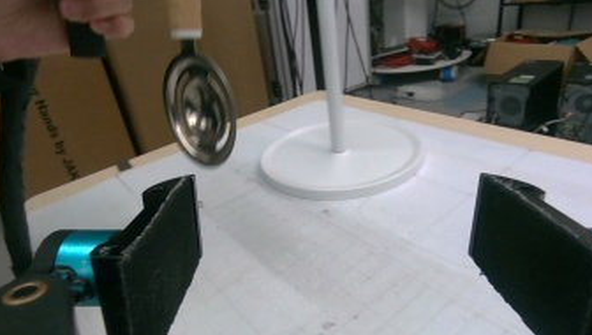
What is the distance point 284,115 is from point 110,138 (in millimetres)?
1416

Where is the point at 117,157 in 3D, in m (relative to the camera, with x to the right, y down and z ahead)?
(-0.871, -0.046, 1.865)

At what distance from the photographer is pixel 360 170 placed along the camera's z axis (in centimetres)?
44.5

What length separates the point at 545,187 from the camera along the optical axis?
1.248 ft

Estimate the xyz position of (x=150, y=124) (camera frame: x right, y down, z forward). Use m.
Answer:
(-0.705, -0.208, 1.867)

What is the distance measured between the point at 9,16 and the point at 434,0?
3771mm

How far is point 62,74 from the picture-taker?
1616mm

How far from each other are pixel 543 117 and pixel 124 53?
6.299 feet

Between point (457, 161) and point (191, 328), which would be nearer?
point (191, 328)

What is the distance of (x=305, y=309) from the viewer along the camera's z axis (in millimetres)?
283

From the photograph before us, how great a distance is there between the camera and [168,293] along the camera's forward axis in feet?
0.267

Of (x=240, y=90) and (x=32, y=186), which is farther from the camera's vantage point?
(x=240, y=90)

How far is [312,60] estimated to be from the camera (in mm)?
1621

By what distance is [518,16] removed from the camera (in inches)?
129.96

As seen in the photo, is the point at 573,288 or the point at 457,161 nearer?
the point at 573,288

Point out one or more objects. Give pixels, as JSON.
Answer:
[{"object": "steel bowl", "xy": [199, 110]}]

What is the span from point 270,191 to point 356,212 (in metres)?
0.113

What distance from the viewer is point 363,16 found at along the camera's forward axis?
8.300 feet
